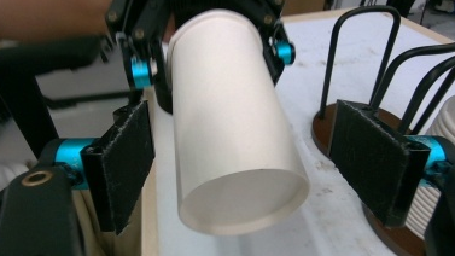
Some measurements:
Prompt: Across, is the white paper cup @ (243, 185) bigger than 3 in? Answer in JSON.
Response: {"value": false}

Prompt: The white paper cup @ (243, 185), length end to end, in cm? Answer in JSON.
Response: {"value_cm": 10.9}

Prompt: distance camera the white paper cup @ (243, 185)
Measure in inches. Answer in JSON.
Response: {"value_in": 3.7}

